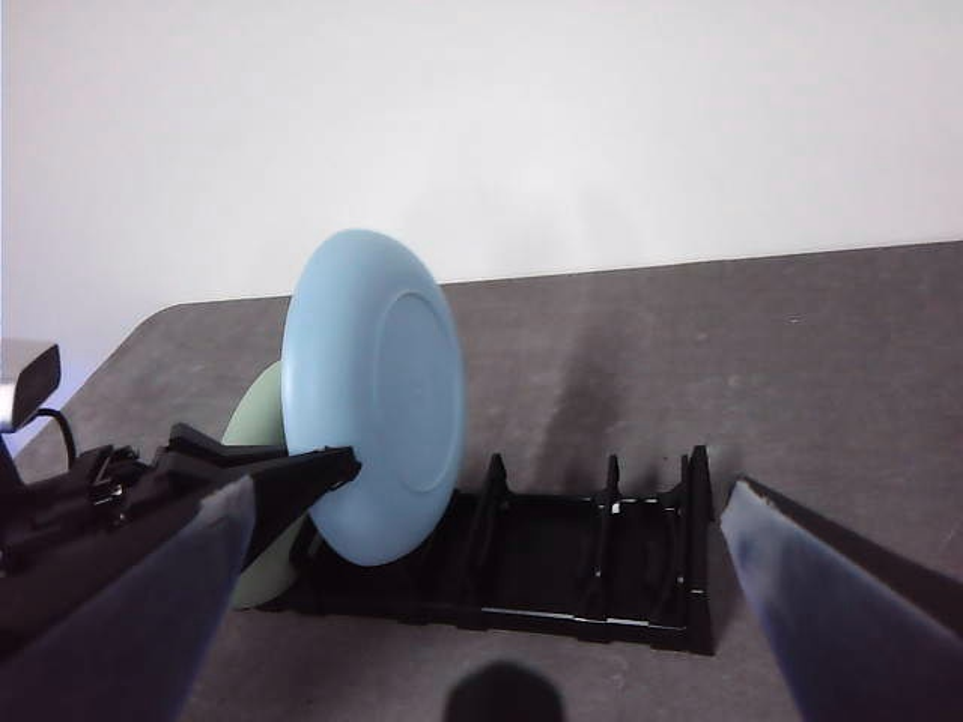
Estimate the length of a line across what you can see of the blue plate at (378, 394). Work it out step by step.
Physical span ≈ 19.6 cm
Edges: (373, 232), (373, 564)
Span in pixels = 564 - 232 = 332 px
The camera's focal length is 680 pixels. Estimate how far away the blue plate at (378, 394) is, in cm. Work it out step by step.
Distance from the camera = focal length * physical span / span in pixels = 680 * 19.6 / 332 = 40.1 cm
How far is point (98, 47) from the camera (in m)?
0.807
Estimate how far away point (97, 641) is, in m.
0.084
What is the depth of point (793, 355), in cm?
64.2
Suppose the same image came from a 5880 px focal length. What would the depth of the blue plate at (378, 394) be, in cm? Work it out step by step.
Distance from the camera = focal length * physical span / span in pixels = 5880 * 19.6 / 332 = 347.1 cm
